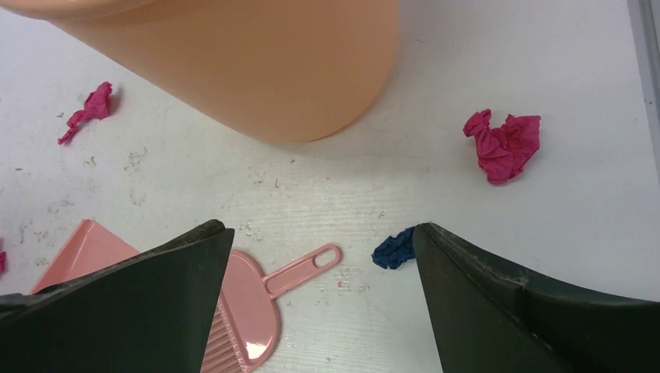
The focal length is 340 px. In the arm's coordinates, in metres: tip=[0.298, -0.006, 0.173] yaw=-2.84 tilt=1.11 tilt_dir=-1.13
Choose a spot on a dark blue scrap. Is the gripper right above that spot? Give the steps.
Dark blue scrap: at (394, 252)
Going straight down, the gripper lands at: (373, 245)
Gap right in the picture ≈ 0.020 m
Gap up in the picture ≈ -0.007 m
Picture right, in the arm's axes = (cos(yaw), sin(yaw)) = (cos(-2.84), sin(-2.84)) = (-0.955, -0.297)
Picture up, in the arm's axes = (-sin(yaw), cos(yaw)) = (0.297, -0.955)
Move = gap right × picture right + gap up × picture up = 0.020 × (-0.955, -0.297) + (-0.007) × (0.297, -0.955) = (-0.021, 0.001) m
Target = tip + move = (0.298, -0.006) + (-0.021, 0.001) = (0.277, -0.005) m
Length of the move = √((-0.021)² + 0.001²) = 0.021 m
Lined up (within 0.02 m)? 0.021 ≥ 0.02, so no
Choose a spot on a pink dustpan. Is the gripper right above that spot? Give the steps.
Pink dustpan: at (243, 336)
Going straight down, the gripper lands at: (373, 245)
Gap right in the picture ≈ -0.126 m
Gap up in the picture ≈ -0.086 m
Picture right, in the arm's axes = (cos(yaw), sin(yaw)) = (cos(-2.84), sin(-2.84)) = (-0.955, -0.297)
Picture up, in the arm's axes = (-sin(yaw), cos(yaw)) = (0.297, -0.955)
Move = gap right × picture right + gap up × picture up = -0.126 × (-0.955, -0.297) + (-0.086) × (0.297, -0.955) = (0.095, 0.120) m
Target = tip + move = (0.298, -0.006) + (0.095, 0.120) = (0.393, 0.114) m
Length of the move = √(0.095² + 0.120²) = 0.153 m
Lined up (within 0.02 m)? 0.153 ≥ 0.02, so no
